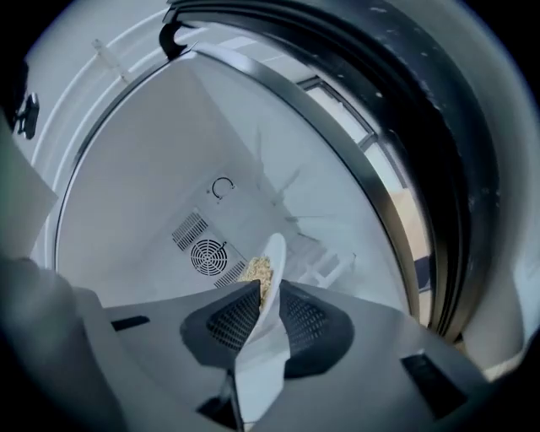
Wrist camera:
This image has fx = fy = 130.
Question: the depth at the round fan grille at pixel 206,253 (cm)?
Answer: 24.9 cm.

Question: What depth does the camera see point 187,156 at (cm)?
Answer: 16.3 cm.

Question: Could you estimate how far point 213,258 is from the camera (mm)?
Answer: 250 mm.

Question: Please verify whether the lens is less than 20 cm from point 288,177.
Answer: Yep.

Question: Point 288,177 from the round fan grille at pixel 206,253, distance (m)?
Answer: 0.235 m.

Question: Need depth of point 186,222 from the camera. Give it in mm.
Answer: 248 mm.

